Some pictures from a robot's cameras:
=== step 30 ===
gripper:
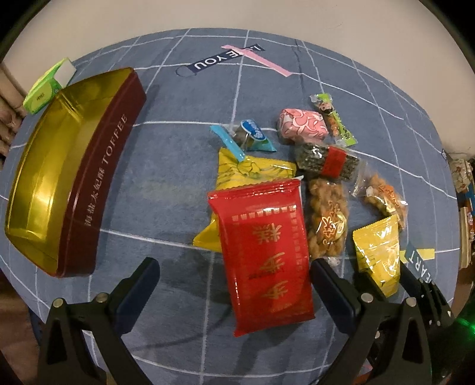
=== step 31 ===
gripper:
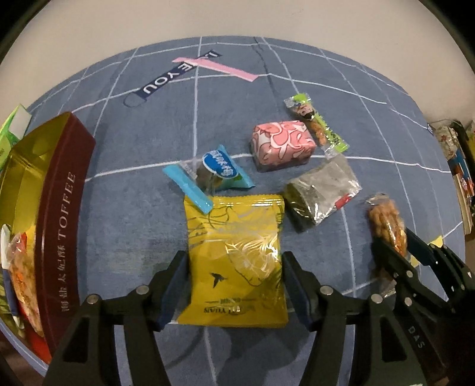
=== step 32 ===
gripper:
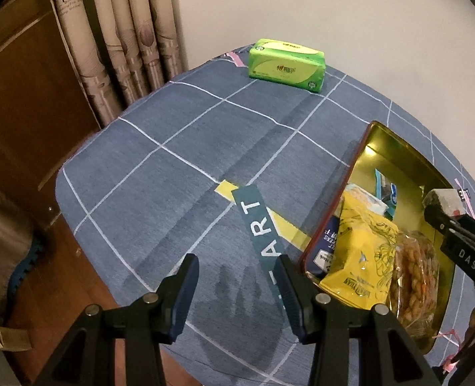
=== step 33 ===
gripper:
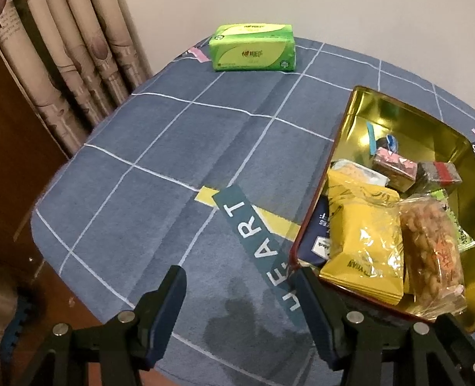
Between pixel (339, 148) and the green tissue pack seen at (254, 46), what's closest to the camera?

pixel (339, 148)

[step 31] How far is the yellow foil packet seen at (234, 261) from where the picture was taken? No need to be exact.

approx. 4 in

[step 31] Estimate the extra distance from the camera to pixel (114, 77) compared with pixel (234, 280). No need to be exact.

approx. 3 in

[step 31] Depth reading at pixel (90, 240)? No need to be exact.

approx. 5 in

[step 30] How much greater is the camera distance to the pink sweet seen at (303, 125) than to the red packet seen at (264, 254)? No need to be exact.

approx. 2 in

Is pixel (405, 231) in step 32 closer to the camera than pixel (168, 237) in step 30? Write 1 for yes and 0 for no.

0

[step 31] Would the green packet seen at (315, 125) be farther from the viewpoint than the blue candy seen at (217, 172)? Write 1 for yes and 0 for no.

1

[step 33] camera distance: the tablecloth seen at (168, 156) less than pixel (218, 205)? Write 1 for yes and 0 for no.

0

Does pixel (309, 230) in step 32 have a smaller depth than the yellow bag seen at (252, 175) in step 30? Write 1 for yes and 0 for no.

0

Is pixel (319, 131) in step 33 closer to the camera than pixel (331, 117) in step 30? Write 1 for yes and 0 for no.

0

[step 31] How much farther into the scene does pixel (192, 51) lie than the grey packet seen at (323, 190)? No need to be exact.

approx. 4 in

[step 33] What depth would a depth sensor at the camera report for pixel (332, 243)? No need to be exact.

approx. 6 in

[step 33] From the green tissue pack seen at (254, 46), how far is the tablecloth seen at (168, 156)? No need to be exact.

approx. 9 in

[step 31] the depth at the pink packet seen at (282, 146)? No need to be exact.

approx. 5 in

